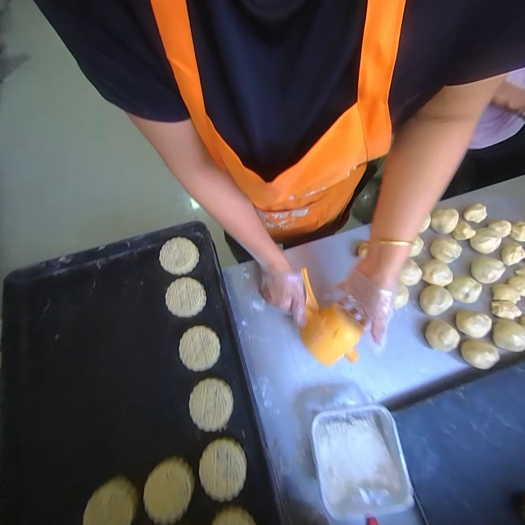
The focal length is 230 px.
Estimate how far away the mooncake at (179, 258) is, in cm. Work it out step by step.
Endpoints: (159, 256), (199, 256)
True size ≈ 8.1 cm
Size in the image = 199 − 159 = 40 px
Depth = focal length × true size ÷ size in the image = 230 × 8.1 ÷ 40 = 46.6 cm
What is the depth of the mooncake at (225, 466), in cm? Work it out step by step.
Endpoints: (222, 438), (222, 502)
True size ≈ 10.0 cm
Size in the image = 502 − 438 = 64 px
Depth = focal length × true size ÷ size in the image = 230 × 10.0 ÷ 64 = 35.9 cm
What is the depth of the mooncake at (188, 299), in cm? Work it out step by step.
Endpoints: (165, 297), (206, 297)
True size ≈ 8.0 cm
Size in the image = 206 − 165 = 41 px
Depth = focal length × true size ÷ size in the image = 230 × 8.0 ÷ 41 = 44.9 cm
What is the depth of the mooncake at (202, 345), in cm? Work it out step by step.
Endpoints: (199, 325), (199, 371)
True size ≈ 8.3 cm
Size in the image = 371 − 325 = 46 px
Depth = focal length × true size ÷ size in the image = 230 × 8.3 ÷ 46 = 41.5 cm
